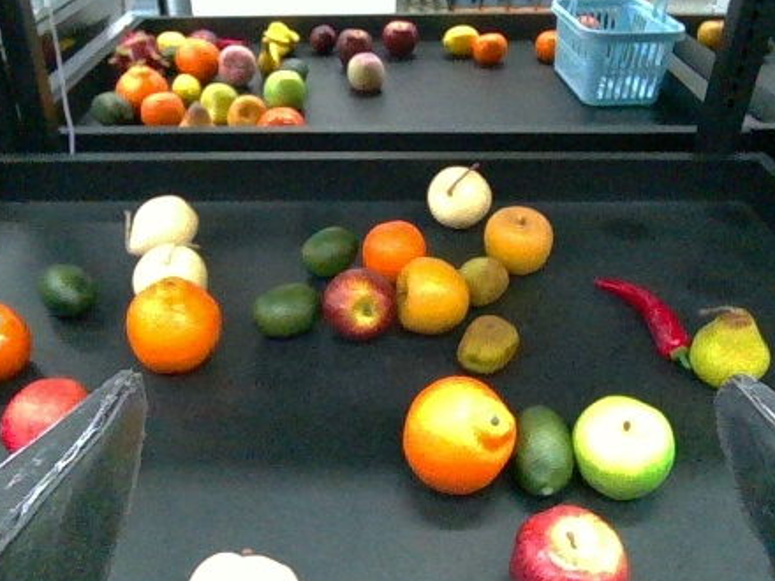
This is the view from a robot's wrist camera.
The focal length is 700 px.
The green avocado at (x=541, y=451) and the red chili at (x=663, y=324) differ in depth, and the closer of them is the green avocado.
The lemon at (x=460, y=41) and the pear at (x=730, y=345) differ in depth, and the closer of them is the pear.
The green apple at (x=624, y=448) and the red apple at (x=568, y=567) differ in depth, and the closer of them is the red apple.
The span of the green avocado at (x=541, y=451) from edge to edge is 1.9in.
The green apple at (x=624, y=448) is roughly 3.2in across.
